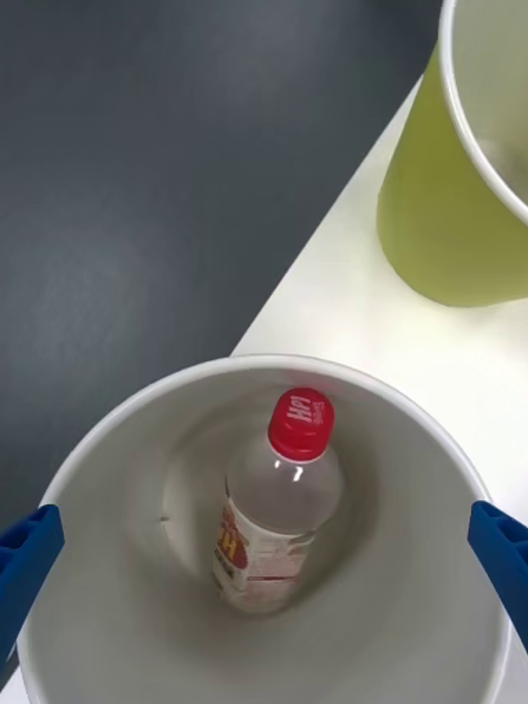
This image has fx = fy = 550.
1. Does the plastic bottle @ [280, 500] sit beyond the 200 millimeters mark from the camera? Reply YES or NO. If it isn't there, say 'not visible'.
YES.
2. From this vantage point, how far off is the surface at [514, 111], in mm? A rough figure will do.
421 millimeters.
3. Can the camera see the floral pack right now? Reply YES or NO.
NO.
